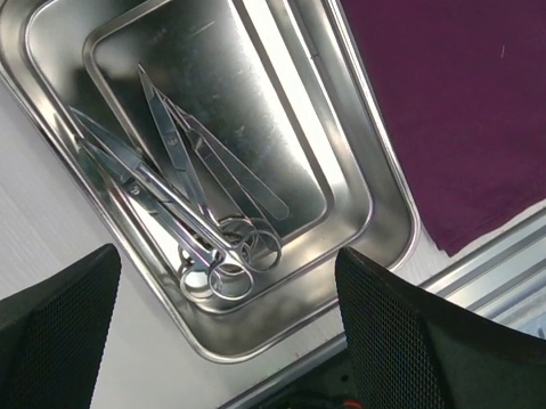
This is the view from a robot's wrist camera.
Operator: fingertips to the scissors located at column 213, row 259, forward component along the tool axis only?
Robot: ~8.0 centimeters
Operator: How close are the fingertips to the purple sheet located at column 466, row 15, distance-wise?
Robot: ~24.6 centimeters
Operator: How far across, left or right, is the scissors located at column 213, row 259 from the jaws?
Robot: 1.0 centimeters to the left
